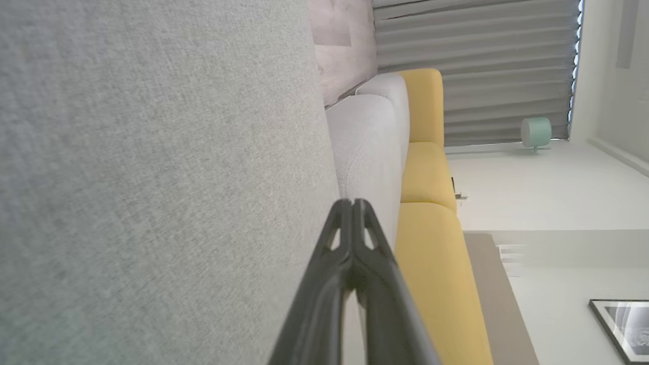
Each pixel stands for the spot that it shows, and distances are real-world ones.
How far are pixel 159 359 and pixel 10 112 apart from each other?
4.21 inches

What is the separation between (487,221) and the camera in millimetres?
1954

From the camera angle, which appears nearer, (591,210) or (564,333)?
(564,333)

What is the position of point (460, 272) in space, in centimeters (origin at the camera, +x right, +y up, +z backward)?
(51.4, -34.3, -114.9)

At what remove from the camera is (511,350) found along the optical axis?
1116mm

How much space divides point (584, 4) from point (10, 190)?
13.008ft

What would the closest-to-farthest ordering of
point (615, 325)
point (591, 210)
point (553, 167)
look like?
point (615, 325) → point (591, 210) → point (553, 167)

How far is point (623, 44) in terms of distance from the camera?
2.512 metres

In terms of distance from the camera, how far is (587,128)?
3.023 metres

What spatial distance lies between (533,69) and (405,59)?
1312 millimetres

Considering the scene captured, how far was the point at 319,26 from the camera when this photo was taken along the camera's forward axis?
60.71 inches

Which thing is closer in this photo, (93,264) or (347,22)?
(93,264)

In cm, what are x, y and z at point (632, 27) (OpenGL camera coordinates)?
(263.7, 133.8, -237.9)

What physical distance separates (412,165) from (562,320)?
4.053 ft

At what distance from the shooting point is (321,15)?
156.6 cm

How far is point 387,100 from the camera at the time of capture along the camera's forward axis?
151.5cm

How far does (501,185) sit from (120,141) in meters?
2.722

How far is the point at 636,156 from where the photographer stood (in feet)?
7.954

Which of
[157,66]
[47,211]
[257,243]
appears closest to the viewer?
[47,211]

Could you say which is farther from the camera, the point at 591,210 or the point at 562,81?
the point at 562,81

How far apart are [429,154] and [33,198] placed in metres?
2.484

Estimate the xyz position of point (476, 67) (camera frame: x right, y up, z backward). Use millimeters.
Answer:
(1584, 1205, -3150)

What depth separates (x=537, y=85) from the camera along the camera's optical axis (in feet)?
10.013
